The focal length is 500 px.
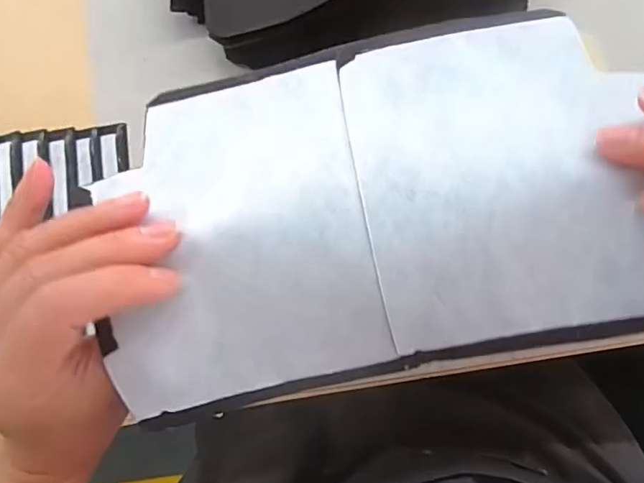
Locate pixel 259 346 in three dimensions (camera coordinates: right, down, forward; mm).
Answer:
(-27, 47, 228)

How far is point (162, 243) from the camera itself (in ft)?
0.72

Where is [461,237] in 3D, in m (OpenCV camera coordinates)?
(0.060, -0.002, 0.209)

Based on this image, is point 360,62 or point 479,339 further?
point 360,62

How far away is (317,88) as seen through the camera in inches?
9.67

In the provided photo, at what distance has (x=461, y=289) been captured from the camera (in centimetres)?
21.3

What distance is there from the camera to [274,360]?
0.23 metres

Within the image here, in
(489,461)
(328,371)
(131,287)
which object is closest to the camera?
(131,287)

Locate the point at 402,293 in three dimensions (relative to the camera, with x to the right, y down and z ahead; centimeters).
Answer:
(3.6, 2.3, 21.6)

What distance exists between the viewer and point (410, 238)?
21.2cm

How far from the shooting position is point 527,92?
0.22m

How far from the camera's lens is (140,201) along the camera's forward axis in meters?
0.22

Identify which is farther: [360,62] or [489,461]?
[489,461]

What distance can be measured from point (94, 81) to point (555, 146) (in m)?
0.36

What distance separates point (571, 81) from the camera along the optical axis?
0.729 feet

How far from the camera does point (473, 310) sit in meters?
0.22

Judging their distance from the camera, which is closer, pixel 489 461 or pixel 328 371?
pixel 328 371

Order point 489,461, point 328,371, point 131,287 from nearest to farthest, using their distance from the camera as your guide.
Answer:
point 131,287, point 328,371, point 489,461

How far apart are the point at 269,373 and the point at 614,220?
165mm

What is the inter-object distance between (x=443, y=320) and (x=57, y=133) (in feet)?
1.14

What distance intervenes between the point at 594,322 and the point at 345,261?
0.368ft

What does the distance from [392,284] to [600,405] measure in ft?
1.07

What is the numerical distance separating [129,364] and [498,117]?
0.636 ft
